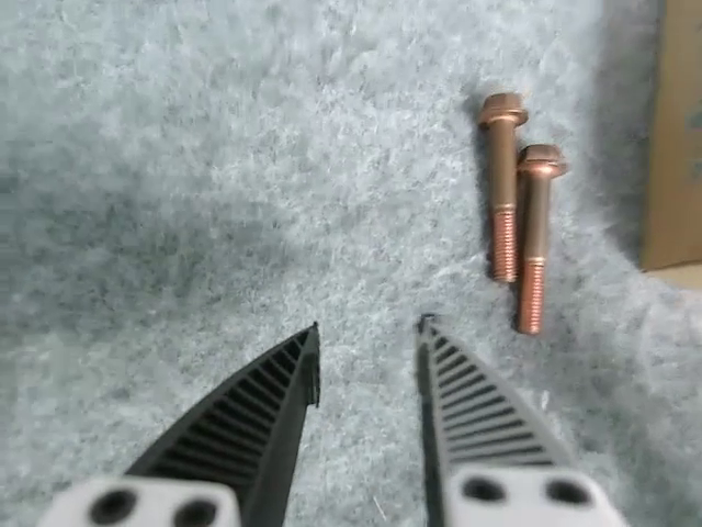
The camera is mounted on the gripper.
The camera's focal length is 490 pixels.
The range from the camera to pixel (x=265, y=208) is eighteen centimetres.
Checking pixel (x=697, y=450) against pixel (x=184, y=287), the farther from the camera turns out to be pixel (x=697, y=450).
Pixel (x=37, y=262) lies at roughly sixteen centimetres from the camera.
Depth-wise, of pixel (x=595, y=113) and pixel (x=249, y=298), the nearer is pixel (x=249, y=298).
